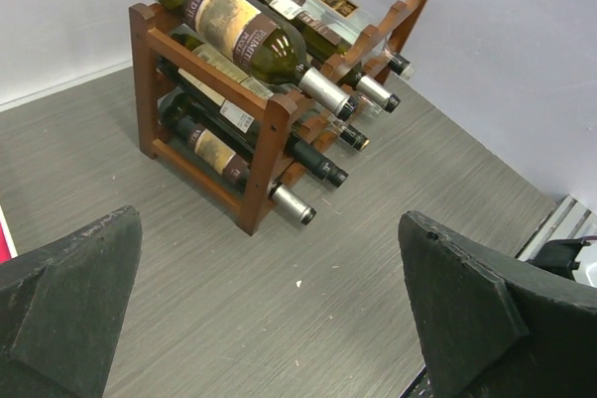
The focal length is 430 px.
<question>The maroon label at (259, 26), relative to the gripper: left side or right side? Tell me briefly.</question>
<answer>Left, as far as I can tell.</answer>
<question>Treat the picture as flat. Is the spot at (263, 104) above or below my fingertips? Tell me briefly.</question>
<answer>In the picture, the spot at (263, 104) is above the fingertips.</answer>
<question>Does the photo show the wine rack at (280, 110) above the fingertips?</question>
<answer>Yes.</answer>
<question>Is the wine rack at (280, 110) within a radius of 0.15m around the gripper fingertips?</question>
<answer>No.</answer>
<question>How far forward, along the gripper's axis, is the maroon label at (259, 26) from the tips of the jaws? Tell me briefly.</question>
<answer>0.33m or so.</answer>
